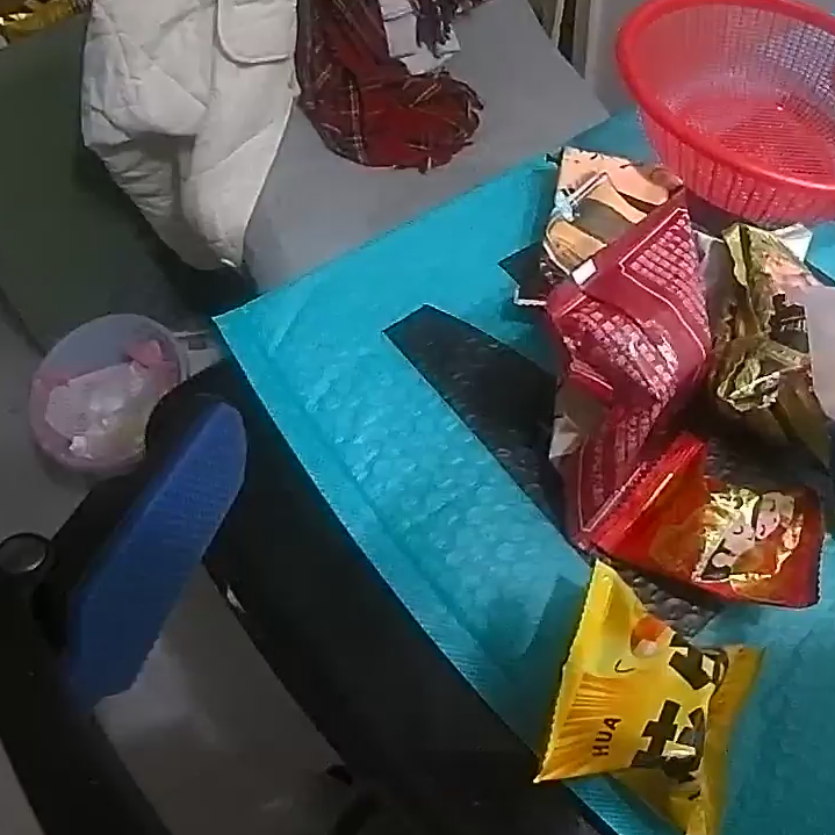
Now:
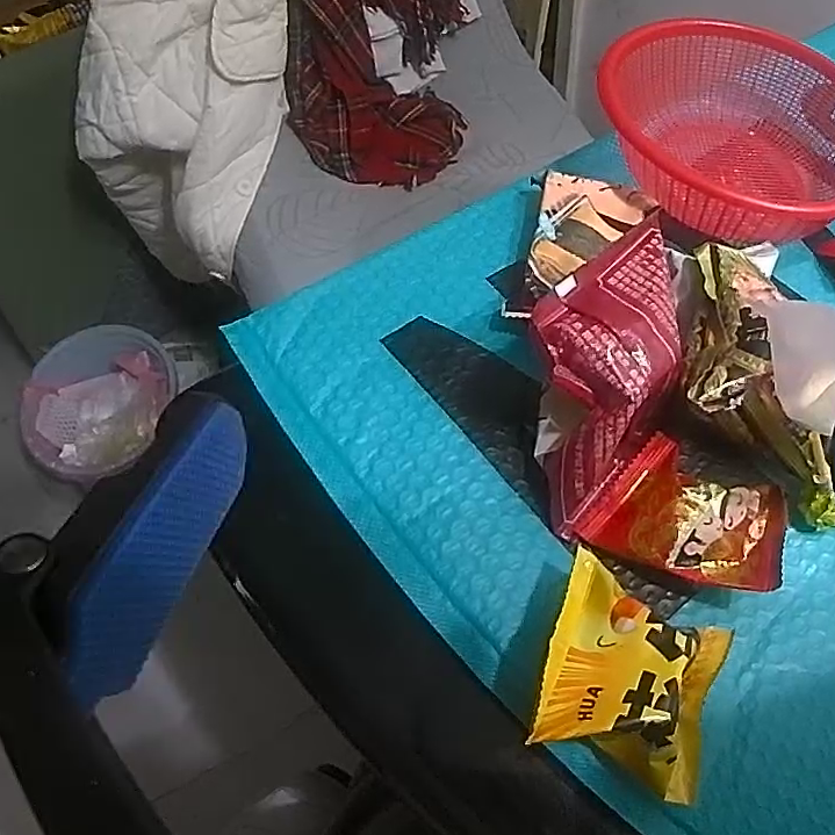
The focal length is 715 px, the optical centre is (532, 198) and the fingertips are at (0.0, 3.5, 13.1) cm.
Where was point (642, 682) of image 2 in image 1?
[665, 713]
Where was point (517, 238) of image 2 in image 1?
[531, 220]
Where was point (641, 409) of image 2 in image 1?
[667, 407]
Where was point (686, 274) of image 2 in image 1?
[714, 258]
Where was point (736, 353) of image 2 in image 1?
[770, 345]
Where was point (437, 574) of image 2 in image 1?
[440, 586]
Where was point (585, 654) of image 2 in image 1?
[602, 680]
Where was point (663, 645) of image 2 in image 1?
[688, 671]
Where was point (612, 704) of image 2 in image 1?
[631, 738]
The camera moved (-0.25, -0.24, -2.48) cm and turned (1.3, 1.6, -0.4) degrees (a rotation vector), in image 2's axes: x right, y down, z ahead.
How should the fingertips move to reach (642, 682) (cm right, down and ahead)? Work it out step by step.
Match in image 1: (665, 713)
Lens distortion: too large to triangulate
Depth by eye: about 17.8 cm
Right of the camera: about 3.3 cm
Down from the camera: about 14.7 cm
From the fingertips = (right, down, depth) - fingertips = (3.3, 14.7, 17.8) - (0.0, 3.5, 13.1) = (3.3, 11.2, 4.7) cm
Between the fingers? no
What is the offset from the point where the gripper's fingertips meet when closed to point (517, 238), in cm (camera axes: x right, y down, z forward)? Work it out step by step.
Match in image 1: (531, 220)
Lens distortion: small
Corrected for the turn = (531, 220) rotated by (-1.3, -1.6, 0.4) degrees = (511, 236)
Parallax in x = 511 - 517 = -6 px, too small to triangulate
Depth by eye: about 36.8 cm
Right of the camera = (x - centre x) * depth / focal length = (517 - 532) * 36.8 / 715 = -0.8 cm
Down from the camera = (y - centre y) * depth / focal length = (238 - 198) * 36.8 / 715 = 2.1 cm
From the fingertips = (right, down, depth) - fingertips = (-0.8, 2.1, 36.8) - (0.0, 3.5, 13.1) = (-0.8, -1.4, 23.7) cm
Between the fingers? no
